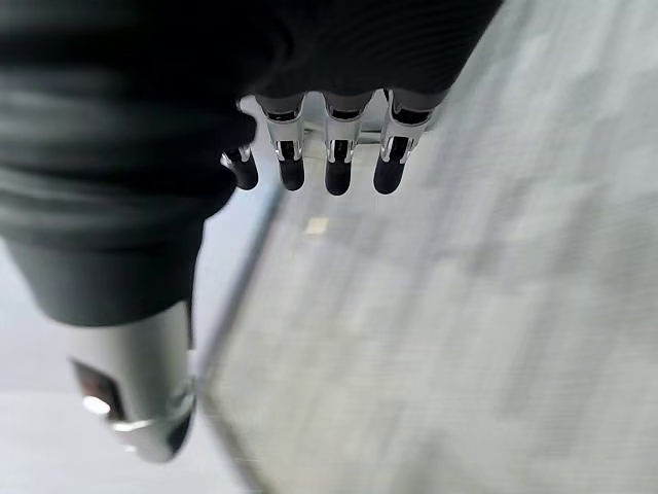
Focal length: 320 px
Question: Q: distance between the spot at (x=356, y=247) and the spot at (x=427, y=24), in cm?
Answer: 87 cm

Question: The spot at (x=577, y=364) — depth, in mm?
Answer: 527 mm

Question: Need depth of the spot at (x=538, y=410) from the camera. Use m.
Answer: 0.55 m

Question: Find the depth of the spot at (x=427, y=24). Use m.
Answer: 0.07 m

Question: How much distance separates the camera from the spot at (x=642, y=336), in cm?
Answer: 48 cm

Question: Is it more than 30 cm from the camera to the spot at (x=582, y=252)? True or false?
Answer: True

